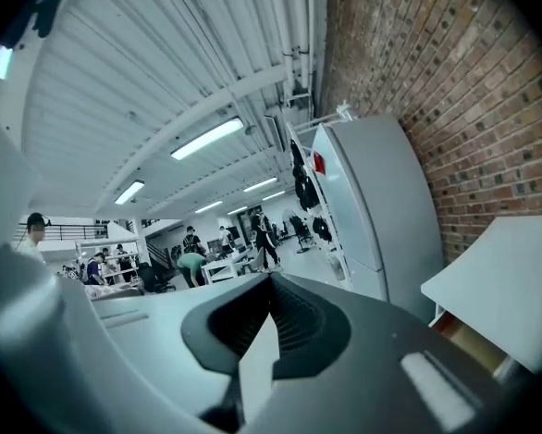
How far does the camera sit from the surface at (309, 168)? [metres] 1.21
How far does the camera sit from the surface at (179, 203)? [metres] 4.07
How far does the camera sit from the surface at (394, 136)? [metres] 0.59
